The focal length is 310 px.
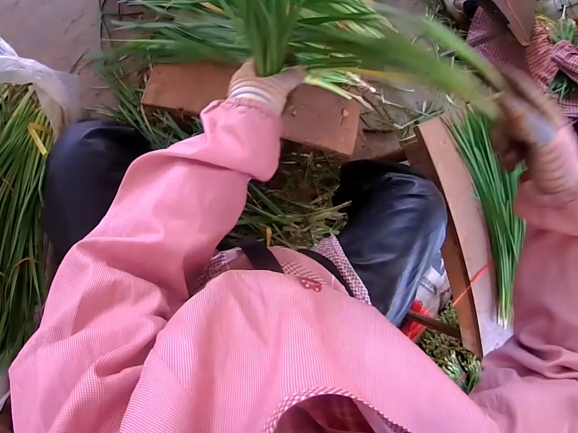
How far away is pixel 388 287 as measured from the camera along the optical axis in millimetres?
440

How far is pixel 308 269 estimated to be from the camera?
1.241ft

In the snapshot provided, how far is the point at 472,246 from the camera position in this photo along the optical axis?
0.525 m

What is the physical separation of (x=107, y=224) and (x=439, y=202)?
0.474 metres

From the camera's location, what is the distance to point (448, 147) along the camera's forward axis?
508 mm

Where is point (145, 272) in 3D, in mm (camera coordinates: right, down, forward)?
(-118, 44, 228)

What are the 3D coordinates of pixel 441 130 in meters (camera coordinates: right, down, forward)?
(0.284, -0.165, 0.506)

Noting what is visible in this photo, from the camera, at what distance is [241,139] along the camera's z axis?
281 mm

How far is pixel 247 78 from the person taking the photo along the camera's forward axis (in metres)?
0.318

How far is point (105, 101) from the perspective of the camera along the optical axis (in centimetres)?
70.3

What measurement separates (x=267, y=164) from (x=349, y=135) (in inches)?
9.50

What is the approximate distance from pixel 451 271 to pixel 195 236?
1.838 feet

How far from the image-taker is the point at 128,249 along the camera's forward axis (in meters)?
0.215

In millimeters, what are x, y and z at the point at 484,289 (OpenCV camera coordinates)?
(417, 144, 539)

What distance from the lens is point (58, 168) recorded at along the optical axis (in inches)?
10.57
